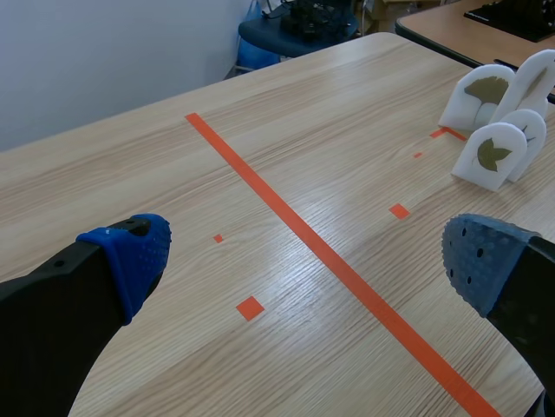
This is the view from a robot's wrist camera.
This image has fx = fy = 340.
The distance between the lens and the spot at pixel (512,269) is 8.1 centimeters.
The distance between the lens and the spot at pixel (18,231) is 36.8 centimeters.
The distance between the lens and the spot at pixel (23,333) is 6.2 centimeters.
